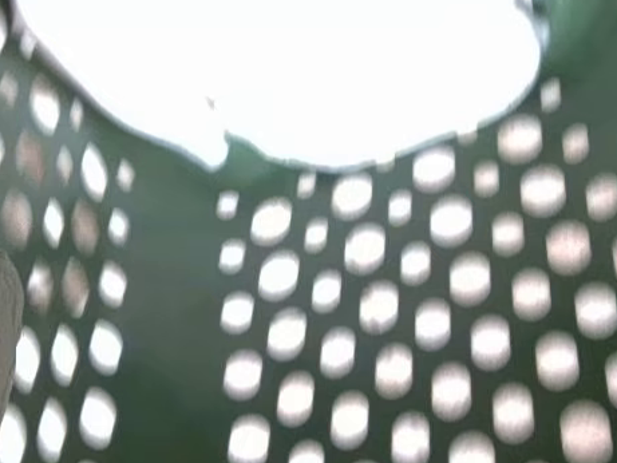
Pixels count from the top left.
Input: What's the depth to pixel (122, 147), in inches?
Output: Approximately 14.5 inches.
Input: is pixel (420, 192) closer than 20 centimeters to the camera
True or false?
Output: false
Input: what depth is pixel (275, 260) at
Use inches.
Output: I'd say 14.3 inches.
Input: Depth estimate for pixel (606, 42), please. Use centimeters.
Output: Looks like 36.3 centimeters.
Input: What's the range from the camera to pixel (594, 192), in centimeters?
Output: 33.5 centimeters or so.
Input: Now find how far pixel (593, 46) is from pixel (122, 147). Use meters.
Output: About 0.200 meters apart.
